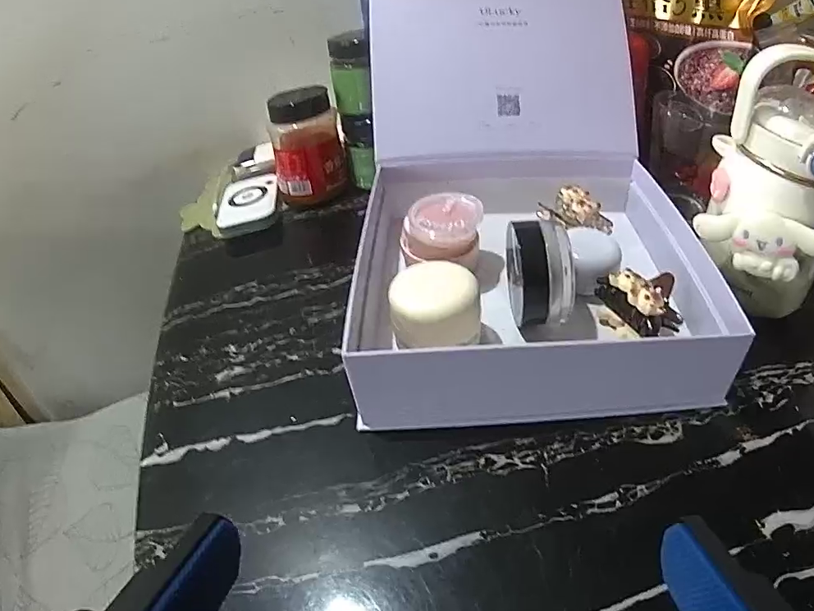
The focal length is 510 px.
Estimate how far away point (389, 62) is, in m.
0.367
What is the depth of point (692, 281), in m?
0.310
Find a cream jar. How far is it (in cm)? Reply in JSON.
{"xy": [432, 303], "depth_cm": 27.6}
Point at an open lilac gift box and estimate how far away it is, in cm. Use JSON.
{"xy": [551, 379], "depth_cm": 25.8}
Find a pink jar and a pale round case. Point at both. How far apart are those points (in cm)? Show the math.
Pink jar: pixel (441, 225), depth ~ 33.2 cm
Pale round case: pixel (595, 250), depth ~ 32.8 cm
Gap across the image ~ 10.6 cm
Depth gap = 33.2 - 32.8 = 0.4 cm
Distance = sqrt(gap across the image**2 + depth gap**2) = sqrt(10.6**2 + 0.4**2) = 10.6 cm
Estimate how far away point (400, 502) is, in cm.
25.3
